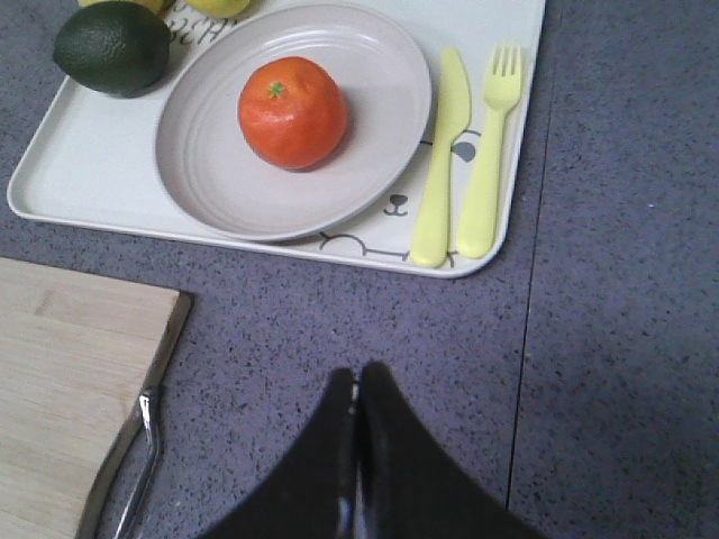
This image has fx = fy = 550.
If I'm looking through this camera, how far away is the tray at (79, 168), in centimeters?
44.1 cm
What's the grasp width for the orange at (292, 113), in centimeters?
6.7 cm
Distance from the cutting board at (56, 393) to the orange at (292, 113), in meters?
0.226 m
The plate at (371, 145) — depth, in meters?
0.387 m
